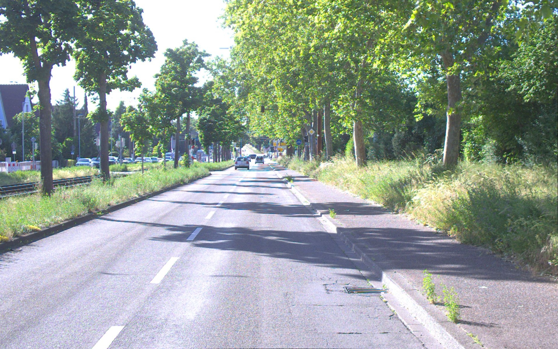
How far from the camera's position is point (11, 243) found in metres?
15.7

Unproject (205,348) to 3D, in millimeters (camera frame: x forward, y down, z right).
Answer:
(7939, 1403, -574)

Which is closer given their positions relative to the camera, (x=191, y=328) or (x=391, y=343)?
(x=391, y=343)

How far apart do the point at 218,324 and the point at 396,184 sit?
18313mm

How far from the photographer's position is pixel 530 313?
8.83 metres

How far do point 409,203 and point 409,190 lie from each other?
0.69 meters

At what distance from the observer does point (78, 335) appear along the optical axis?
27.6 ft

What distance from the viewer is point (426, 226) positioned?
739 inches

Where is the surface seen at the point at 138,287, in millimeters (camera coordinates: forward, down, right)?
(11460, 1328, -1593)

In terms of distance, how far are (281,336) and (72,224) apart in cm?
1278

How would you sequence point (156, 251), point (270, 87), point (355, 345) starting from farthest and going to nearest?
point (270, 87) → point (156, 251) → point (355, 345)

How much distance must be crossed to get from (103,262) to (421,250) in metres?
4.59

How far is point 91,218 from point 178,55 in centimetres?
4446

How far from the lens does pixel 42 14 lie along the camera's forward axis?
78.6ft

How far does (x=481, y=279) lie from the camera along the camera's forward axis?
1119 centimetres

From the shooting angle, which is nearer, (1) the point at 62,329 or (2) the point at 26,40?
(1) the point at 62,329

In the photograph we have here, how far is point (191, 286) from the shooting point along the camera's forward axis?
11.6 metres

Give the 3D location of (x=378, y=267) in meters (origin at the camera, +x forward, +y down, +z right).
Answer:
(13.56, 1.30, 1.37)

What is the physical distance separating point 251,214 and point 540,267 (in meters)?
13.3

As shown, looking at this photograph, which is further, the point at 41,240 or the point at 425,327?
the point at 41,240

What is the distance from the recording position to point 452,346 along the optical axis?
8.00m

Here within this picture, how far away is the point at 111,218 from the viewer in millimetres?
23169

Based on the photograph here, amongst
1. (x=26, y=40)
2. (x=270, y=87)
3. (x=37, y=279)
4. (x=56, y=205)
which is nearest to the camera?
(x=37, y=279)
